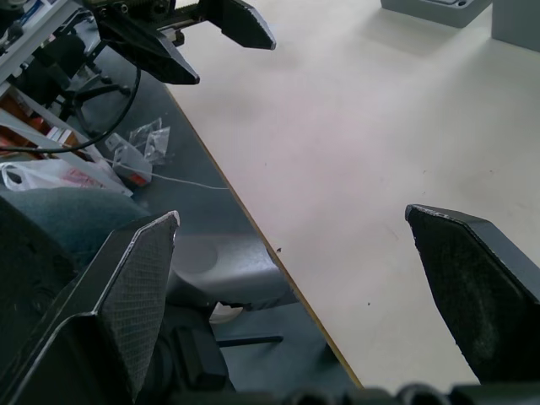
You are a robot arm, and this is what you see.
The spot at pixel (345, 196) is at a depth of 7.4 inches.
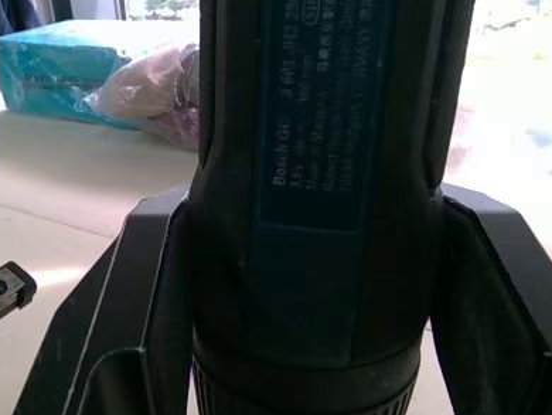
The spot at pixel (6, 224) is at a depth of 15.2 inches.
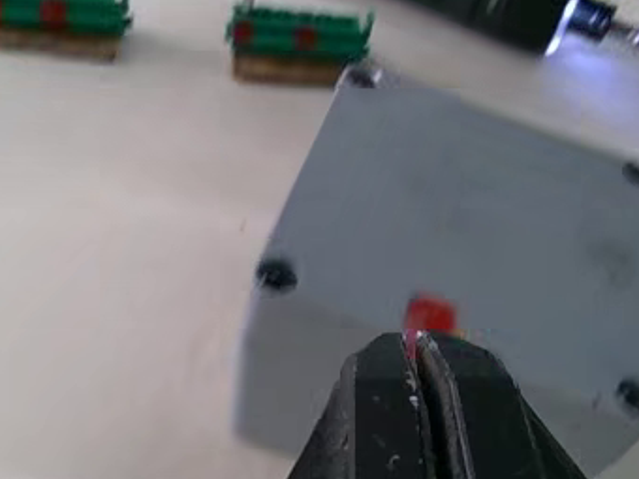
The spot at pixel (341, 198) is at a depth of 5.5 inches.
